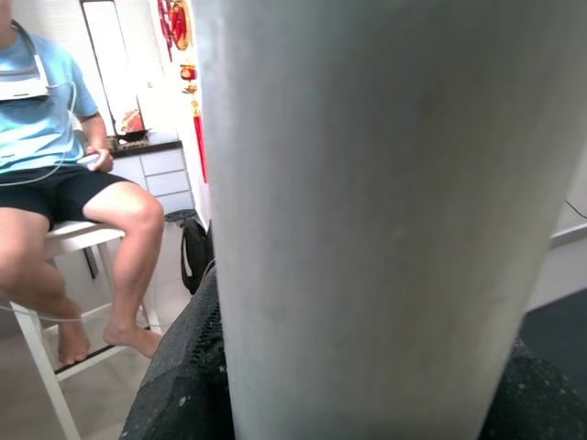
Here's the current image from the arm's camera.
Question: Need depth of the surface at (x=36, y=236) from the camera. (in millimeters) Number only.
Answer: 911

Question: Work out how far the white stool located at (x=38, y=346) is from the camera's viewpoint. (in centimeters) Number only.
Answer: 93.5

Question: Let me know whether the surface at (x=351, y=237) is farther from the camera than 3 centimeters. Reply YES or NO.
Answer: YES

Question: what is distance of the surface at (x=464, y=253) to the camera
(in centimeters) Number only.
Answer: 4.8

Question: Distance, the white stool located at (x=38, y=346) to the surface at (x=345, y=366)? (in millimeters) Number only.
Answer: 1132

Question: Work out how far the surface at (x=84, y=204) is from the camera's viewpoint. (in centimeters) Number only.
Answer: 102.9

